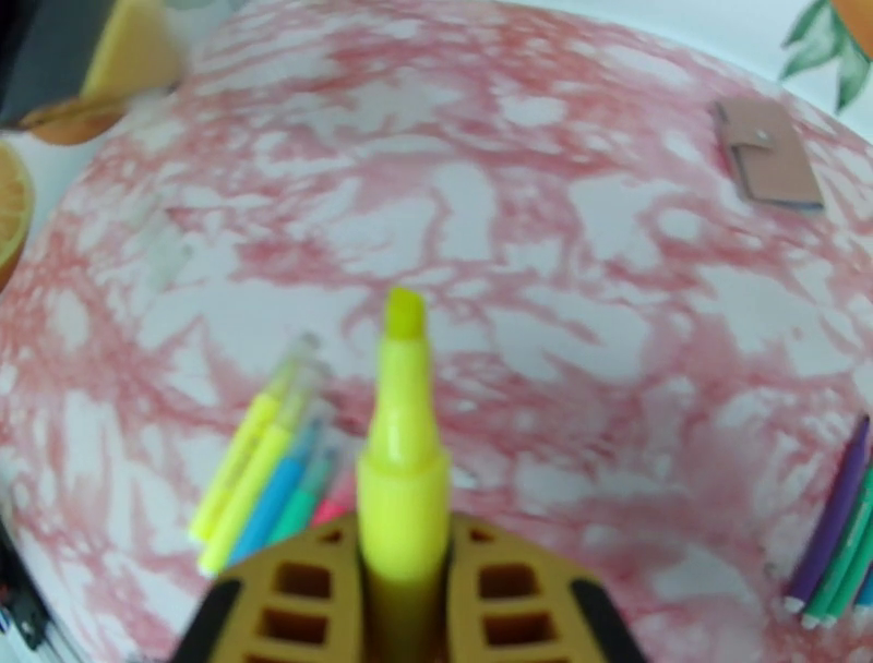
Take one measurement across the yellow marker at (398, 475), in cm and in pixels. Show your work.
True size ≈ 1.4 cm
Opposite edges: (358, 475), (449, 475)
Size in the image = 449 - 358 = 91 px
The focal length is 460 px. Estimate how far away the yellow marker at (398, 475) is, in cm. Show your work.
Distance from the camera = focal length * true size / size in the image = 460 * 1.4 / 91 = 7.1 cm
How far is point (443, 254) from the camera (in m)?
0.26
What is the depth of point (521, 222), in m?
0.26
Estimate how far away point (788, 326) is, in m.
0.19
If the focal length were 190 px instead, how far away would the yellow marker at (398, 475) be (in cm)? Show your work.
Distance from the camera = focal length * true size / size in the image = 190 * 1.4 / 91 = 2.9 cm
